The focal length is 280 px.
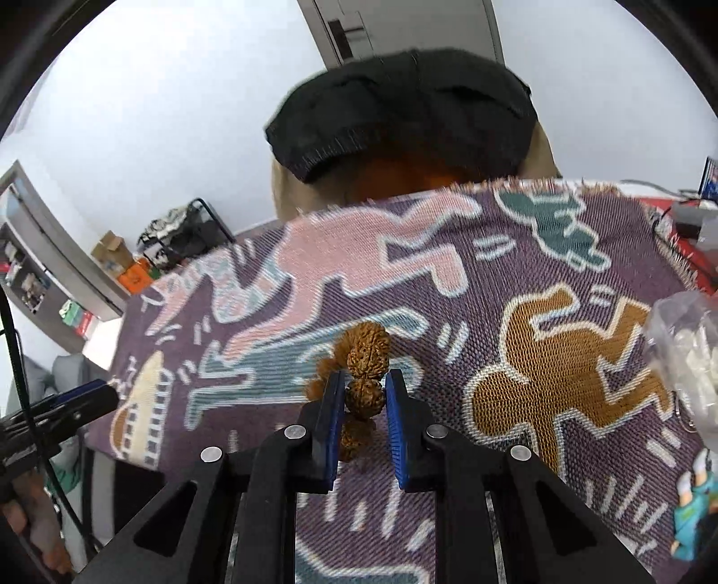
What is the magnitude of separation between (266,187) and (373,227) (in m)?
1.537

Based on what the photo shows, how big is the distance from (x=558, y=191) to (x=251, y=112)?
4.892 ft

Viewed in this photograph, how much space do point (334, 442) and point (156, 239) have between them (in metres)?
1.996

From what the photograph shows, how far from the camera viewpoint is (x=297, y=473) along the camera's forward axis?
63mm

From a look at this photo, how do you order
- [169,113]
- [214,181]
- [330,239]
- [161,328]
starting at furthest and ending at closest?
1. [214,181]
2. [169,113]
3. [161,328]
4. [330,239]

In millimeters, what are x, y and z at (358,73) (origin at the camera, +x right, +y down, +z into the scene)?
(-8, -394, 337)

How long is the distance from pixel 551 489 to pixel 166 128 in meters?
1.903

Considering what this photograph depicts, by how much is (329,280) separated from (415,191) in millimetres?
345

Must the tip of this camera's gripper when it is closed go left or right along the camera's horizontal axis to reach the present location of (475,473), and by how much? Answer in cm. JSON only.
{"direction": "right", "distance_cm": 2.6}

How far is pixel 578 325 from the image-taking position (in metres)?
0.161

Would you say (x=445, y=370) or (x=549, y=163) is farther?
(x=549, y=163)

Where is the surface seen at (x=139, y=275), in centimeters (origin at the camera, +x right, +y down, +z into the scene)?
(-195.4, -29.6, 181.2)

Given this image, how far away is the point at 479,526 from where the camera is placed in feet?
0.126

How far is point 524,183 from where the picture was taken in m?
0.258

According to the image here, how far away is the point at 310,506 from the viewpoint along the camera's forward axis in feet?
0.487

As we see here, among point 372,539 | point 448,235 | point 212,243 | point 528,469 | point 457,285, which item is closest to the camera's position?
point 528,469

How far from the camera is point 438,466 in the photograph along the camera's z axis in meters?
0.064

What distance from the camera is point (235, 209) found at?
1.607m

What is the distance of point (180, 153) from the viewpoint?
119.6 centimetres

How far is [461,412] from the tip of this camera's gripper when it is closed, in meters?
0.074

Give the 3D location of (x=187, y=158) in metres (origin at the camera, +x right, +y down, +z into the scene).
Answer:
(-1.068, -0.912, 1.239)

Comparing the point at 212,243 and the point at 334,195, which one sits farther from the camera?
the point at 212,243

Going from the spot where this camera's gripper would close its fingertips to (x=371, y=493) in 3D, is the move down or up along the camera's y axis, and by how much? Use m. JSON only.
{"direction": "down", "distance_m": 0.078}

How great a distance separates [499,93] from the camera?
300mm

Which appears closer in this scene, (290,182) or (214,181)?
(290,182)

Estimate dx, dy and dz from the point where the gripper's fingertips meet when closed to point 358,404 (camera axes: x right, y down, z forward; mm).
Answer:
(-3, 6, -12)

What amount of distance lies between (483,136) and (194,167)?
1667mm
